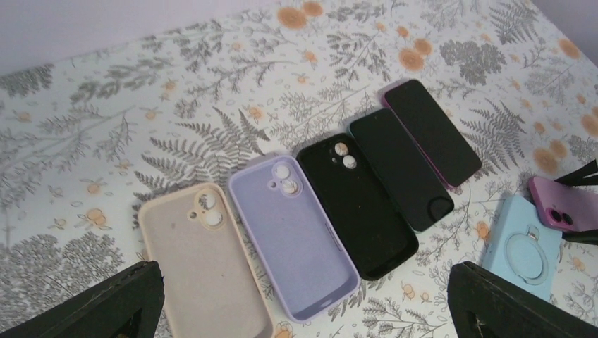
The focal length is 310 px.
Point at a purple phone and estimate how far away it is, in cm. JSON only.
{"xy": [565, 203], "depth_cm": 39.2}
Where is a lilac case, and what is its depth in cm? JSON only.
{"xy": [308, 265], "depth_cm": 29.0}
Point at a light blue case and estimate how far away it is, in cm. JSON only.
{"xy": [522, 253], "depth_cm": 34.5}
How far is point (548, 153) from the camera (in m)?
0.438
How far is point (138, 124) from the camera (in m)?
0.303
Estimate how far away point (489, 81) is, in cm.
46.8
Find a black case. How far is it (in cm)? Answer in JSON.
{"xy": [372, 229], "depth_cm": 31.6}
